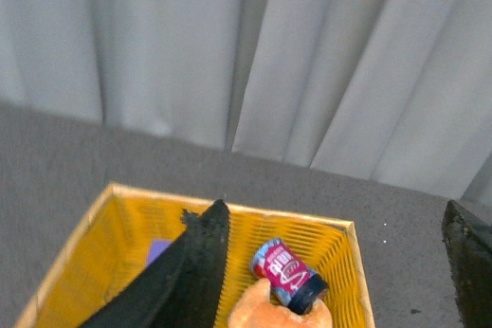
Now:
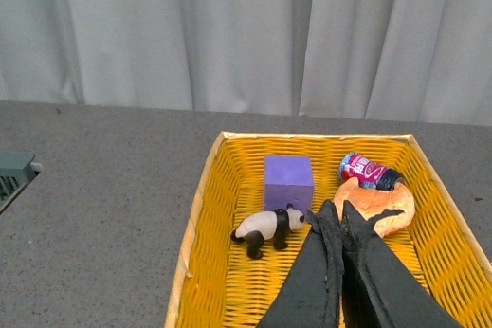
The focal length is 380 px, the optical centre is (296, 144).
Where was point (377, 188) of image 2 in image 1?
[291, 305]
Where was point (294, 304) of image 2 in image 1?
on the gripper
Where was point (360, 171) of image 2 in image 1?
[277, 271]
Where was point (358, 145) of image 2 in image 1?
[285, 226]
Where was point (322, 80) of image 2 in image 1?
[264, 119]
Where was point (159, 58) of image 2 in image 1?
[58, 56]
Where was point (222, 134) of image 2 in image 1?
[111, 187]
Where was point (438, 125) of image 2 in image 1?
[392, 189]
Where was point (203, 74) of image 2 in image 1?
[117, 84]
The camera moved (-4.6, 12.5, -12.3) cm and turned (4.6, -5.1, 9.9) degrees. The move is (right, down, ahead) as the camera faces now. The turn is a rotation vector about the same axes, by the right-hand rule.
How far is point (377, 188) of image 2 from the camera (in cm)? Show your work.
Match in image 1: (291, 305)
Lens distortion: small
Without the rotation = (291, 305) rotated by (-4.6, 5.1, -9.9) degrees = (357, 339)
Parallax in y = 339 - 188 = 151 px
Pixels from centre = 339 - 144 = 195 px
Depth = (focal length × move down - pixels from centre × move ahead) / parallax = (380 × 12.5 - 195 × (-12.3)) / 151 = (4750 - (-2398.5)) / 151 = 7148.5 / 151 = 47.3 cm
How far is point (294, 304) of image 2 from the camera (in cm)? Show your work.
Match in image 1: it moves with the camera, so can't triangulate
Depth ≈ 6.4 cm
